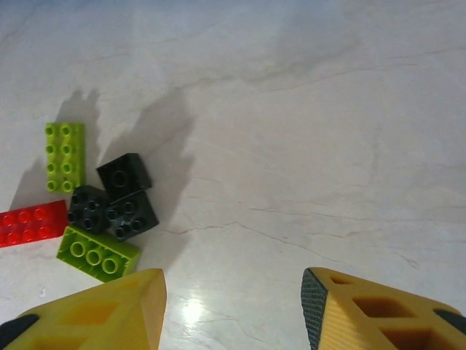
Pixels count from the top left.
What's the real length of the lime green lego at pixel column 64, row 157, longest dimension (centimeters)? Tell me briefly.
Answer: About 6.1 cm.
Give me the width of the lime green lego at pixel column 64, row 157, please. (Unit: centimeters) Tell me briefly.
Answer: Something like 3.4 cm.
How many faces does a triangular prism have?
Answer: Five faces
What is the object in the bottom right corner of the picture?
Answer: It is a yellow and black gripper finger.
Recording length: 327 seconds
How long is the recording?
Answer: 327 seconds
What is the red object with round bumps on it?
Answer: It is a toy building brick.
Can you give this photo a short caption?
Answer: Toy bricks on a pale marbled surface
